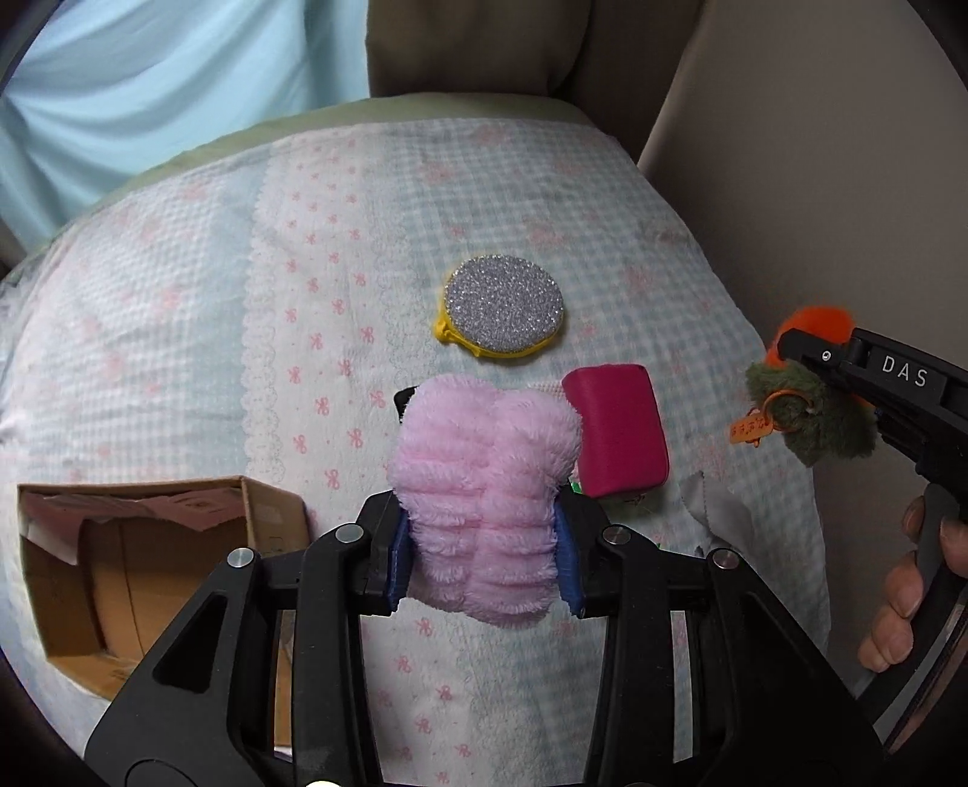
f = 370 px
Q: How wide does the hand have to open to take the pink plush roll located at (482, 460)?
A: 4.2 cm
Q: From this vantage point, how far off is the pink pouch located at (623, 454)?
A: 24.6 cm
